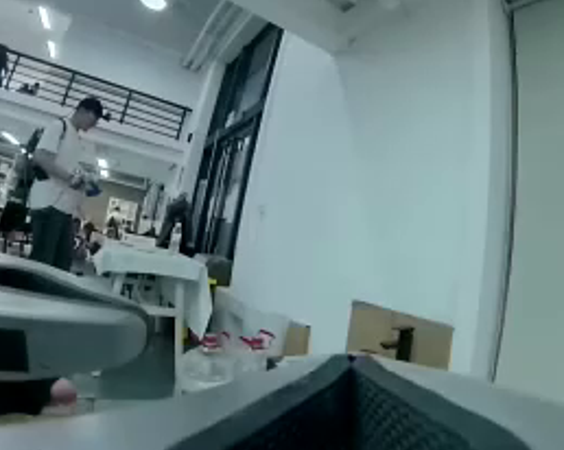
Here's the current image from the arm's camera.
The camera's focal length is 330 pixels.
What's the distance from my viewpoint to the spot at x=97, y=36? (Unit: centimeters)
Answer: 640.5 centimeters
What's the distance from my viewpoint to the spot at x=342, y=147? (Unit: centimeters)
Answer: 202.5 centimeters
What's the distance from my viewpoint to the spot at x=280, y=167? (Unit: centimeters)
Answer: 275.2 centimeters
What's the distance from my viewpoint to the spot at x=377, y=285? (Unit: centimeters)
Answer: 155.2 centimeters
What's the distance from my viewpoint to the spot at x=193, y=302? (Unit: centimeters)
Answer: 210.3 centimeters
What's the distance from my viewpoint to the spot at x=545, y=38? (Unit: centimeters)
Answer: 104.5 centimeters
